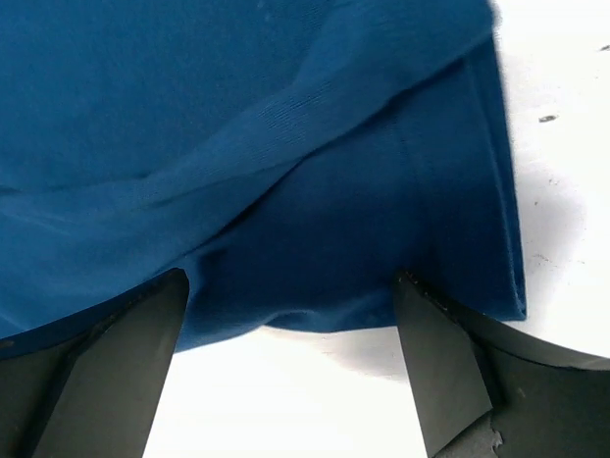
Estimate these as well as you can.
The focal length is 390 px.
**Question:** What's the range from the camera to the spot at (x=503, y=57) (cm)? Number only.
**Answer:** 11.0

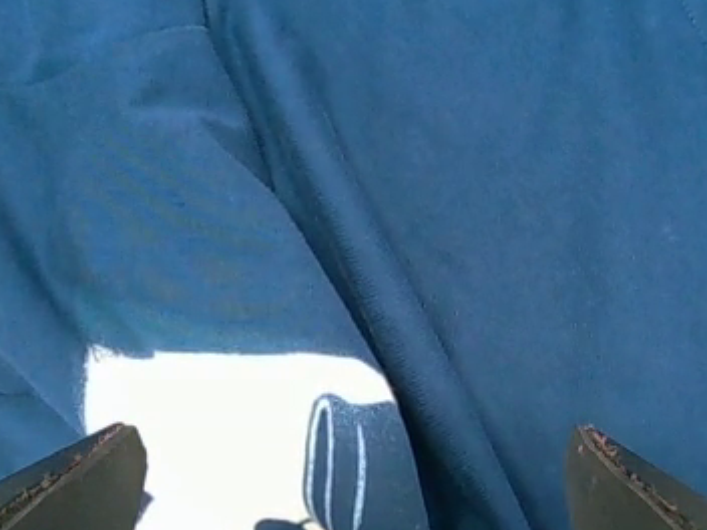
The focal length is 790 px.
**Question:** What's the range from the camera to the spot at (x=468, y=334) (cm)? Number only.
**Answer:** 25.1

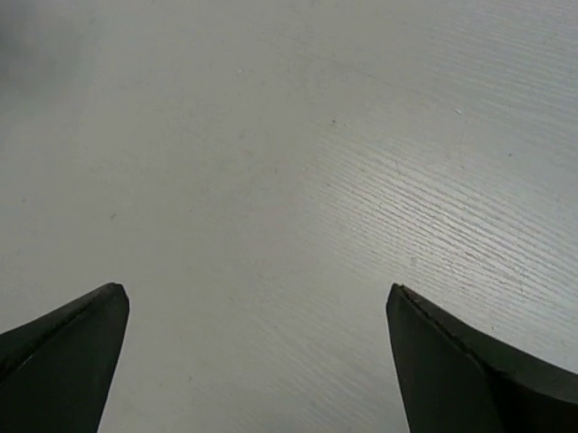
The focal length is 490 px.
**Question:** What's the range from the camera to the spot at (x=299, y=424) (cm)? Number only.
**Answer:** 30.3

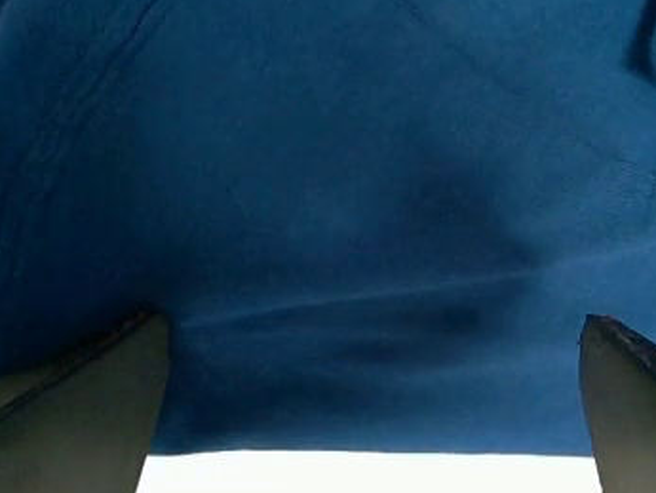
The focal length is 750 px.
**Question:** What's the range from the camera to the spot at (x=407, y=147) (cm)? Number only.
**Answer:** 13.1

